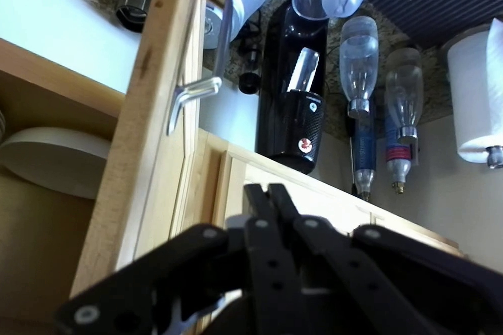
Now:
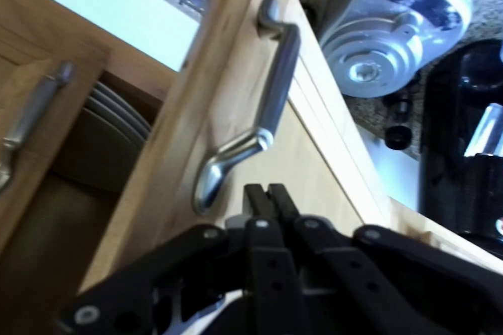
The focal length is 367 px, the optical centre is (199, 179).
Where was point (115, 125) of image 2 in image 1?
out of view
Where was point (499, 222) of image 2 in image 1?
[300, 142]
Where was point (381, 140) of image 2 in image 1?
[237, 87]
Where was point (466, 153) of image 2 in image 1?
[285, 91]
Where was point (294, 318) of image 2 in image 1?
on the gripper
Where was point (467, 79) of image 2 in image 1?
[293, 28]
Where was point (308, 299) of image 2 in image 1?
on the gripper
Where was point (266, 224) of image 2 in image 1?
on the gripper
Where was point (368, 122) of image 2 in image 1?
[225, 72]
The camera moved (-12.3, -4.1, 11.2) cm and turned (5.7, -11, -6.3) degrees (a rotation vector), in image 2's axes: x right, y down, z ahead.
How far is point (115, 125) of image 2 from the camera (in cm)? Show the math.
In image 1: out of view, so can't triangulate
Depth ~ 36.8 cm
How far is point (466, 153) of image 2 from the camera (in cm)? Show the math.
In image 1: (285, 91)
Lens distortion: small
With the camera's turn undone = (285, 91) rotated by (-5.7, 11, 6.3) degrees = (369, 139)
Shift in x = 369 - 466 = -97 px
Pixels from centre = 369 - 199 = 170 px
Depth = (focal length * move right - pixels from centre * move ahead) / shift = (367 * (-12.3) - 170 * 11.2) / (-97) = (-4514.1 - 1904) / (-97) = -6418.1 / (-97) = 66.2 cm
